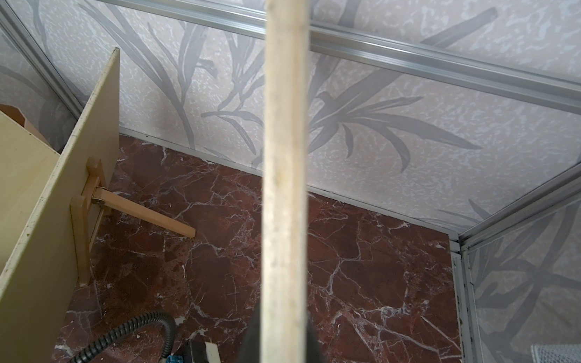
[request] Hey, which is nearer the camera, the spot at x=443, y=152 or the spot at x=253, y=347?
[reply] The spot at x=253, y=347.
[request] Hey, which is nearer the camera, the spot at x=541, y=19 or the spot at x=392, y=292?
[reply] The spot at x=541, y=19.
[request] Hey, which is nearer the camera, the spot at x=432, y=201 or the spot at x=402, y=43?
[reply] The spot at x=402, y=43.
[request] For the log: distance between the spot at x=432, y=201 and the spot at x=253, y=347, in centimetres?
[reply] About 64.8 cm.
